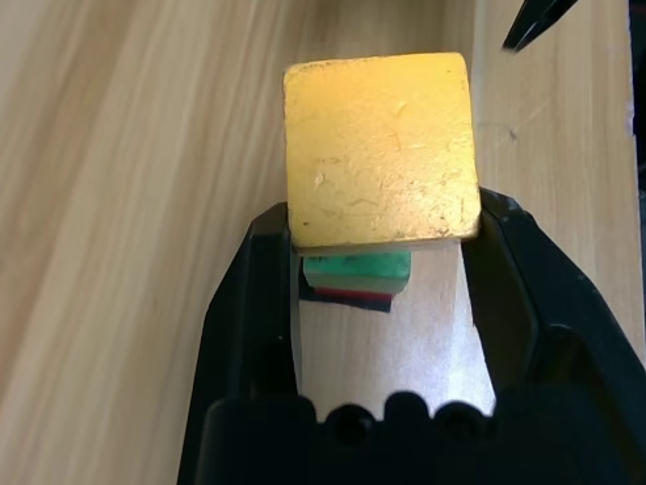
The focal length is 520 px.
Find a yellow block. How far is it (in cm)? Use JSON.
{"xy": [381, 149], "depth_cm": 10.9}
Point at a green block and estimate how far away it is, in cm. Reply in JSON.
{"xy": [357, 270], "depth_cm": 19.7}
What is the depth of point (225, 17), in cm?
33.9
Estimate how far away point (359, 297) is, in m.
0.260
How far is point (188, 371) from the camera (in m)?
0.263
